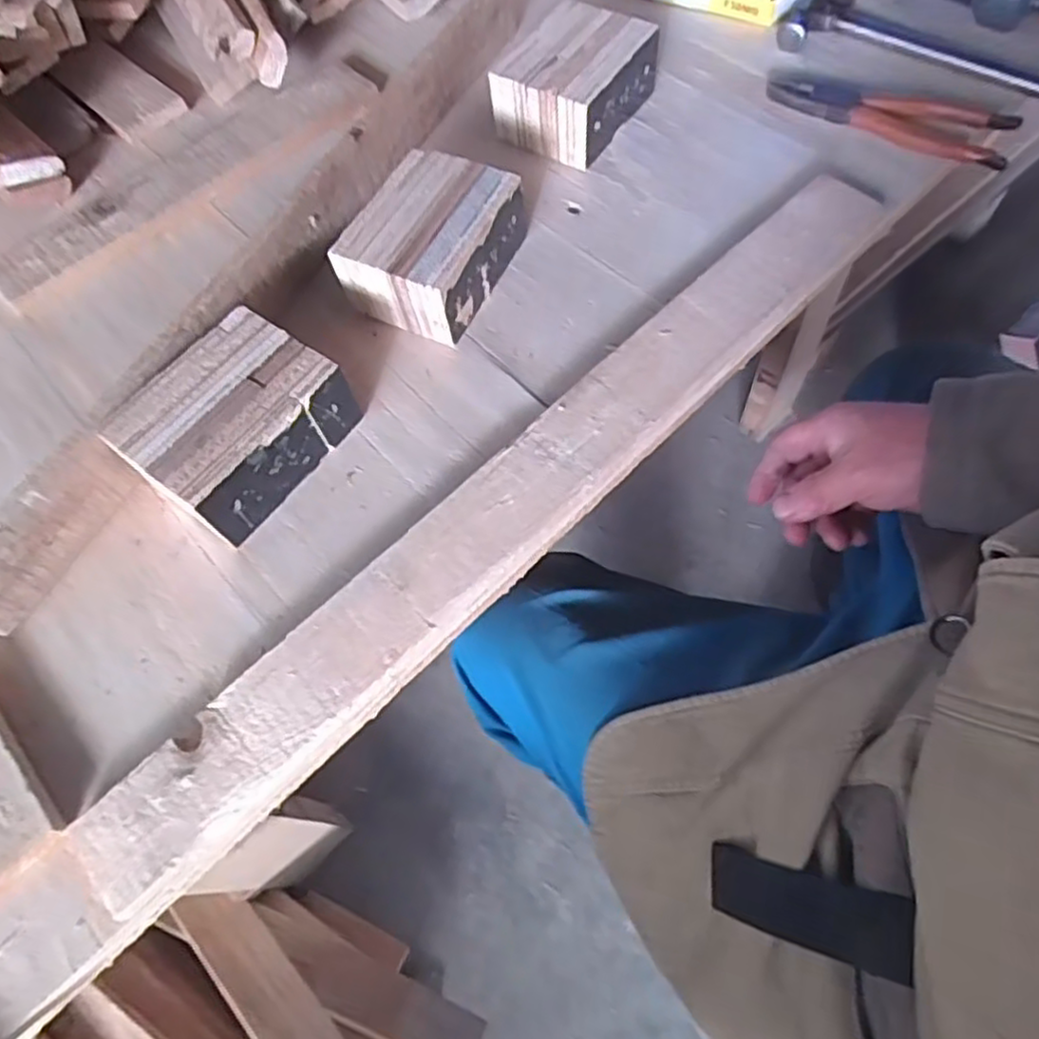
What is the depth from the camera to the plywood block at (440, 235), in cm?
52.8
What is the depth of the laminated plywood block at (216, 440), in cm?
45.9
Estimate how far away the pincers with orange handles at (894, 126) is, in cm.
60.3
